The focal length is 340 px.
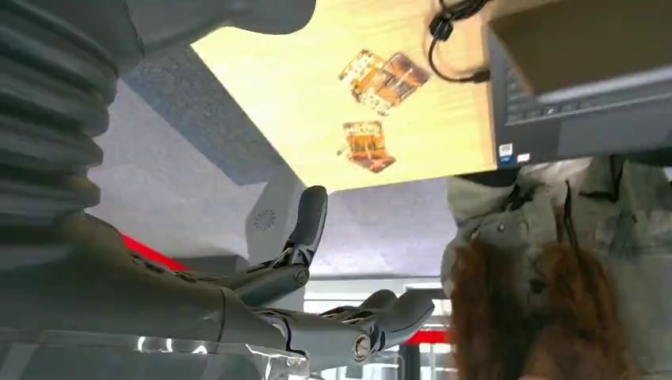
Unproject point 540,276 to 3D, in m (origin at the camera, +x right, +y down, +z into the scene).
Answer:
(0.388, 0.160, 0.647)

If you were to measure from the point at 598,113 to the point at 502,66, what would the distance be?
0.15 meters

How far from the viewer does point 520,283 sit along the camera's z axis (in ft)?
2.18

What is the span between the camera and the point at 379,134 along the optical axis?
1.641 ft

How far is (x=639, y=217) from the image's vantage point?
1.988 feet

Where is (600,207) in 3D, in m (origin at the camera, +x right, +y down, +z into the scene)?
(0.515, 0.029, 0.663)

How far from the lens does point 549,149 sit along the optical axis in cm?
47.8

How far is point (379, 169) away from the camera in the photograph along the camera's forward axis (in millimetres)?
578

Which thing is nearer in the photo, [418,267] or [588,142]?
[588,142]

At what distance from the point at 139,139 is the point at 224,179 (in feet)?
1.71

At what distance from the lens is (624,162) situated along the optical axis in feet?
2.23

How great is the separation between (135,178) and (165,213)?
0.50 m

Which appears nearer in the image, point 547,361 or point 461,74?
point 461,74

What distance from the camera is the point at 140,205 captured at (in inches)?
102.52

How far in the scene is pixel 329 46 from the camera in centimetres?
38.3

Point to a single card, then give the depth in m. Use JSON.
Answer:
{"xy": [366, 146], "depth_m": 0.529}

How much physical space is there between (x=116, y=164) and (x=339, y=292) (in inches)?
96.95

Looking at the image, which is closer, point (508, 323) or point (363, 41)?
point (363, 41)
